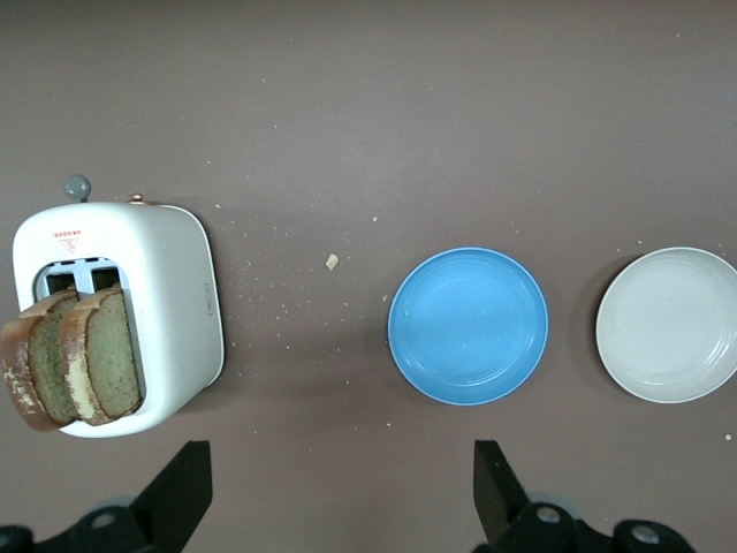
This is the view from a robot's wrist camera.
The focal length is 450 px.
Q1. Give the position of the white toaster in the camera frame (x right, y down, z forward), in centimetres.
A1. [-21.1, -3.3, 40.3]

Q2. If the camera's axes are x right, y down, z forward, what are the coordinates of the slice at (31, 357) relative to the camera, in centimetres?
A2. [-26.4, 5.9, 34.3]

